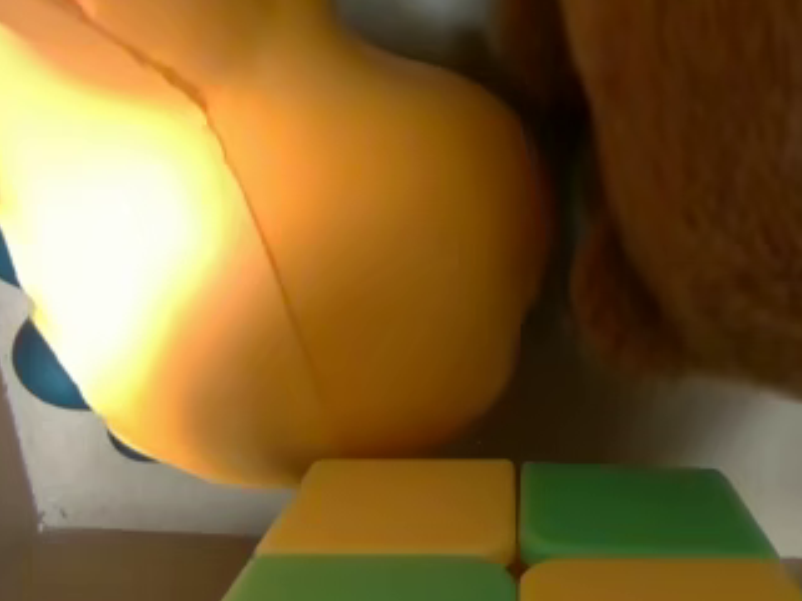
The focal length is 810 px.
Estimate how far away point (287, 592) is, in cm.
7.1
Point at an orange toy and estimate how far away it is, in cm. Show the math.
Position in the image: (267, 208)
Endpoints: (10, 247), (397, 58)
Size in pixels = √((397 - 10)² + (247 - 58)²) = 431 px
True size ≈ 5.0 cm
Distance = focal length · true size / size in pixels = 810 · 5.0 / 431 = 9.4 cm
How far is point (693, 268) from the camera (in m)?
0.073
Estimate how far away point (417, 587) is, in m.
0.072
